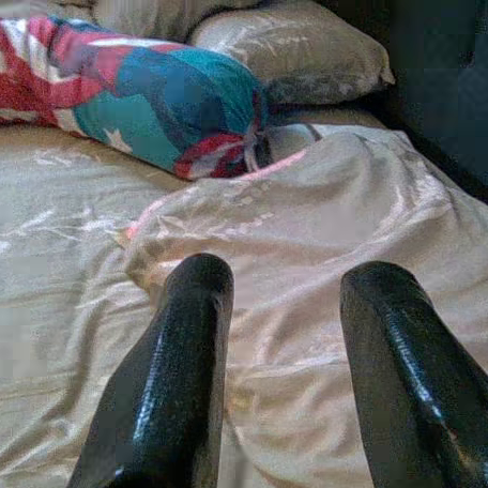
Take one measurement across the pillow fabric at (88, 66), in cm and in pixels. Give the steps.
Actual size ≈ 19.0 cm
Edges: (76, 133), (96, 27)
Size in the image = sqrt((96 - 76)^2 + (133 - 27)^2) = 108 px
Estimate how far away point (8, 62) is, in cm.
77.9
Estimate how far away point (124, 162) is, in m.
0.759
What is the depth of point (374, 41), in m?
0.869
